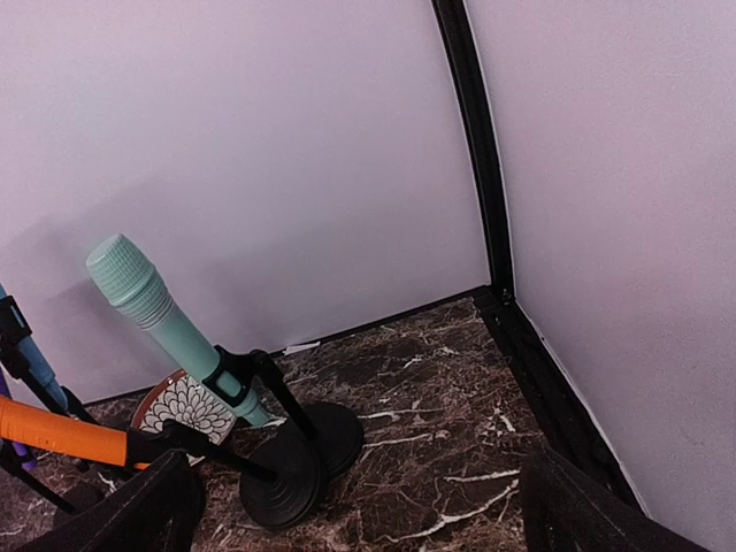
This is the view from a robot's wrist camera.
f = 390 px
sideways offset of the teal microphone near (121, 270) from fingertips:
164 mm left
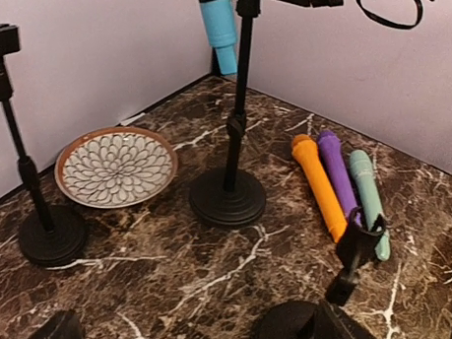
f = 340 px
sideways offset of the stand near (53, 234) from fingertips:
202 mm left
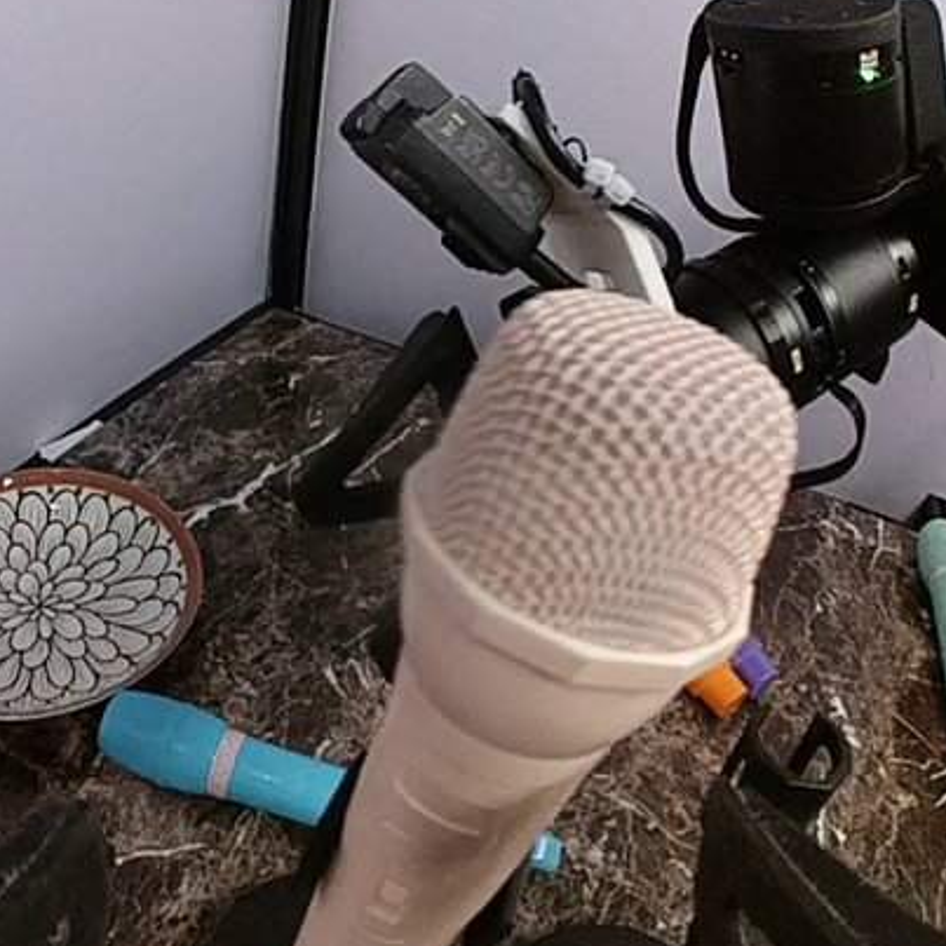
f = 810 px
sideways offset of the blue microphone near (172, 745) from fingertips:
105 mm left
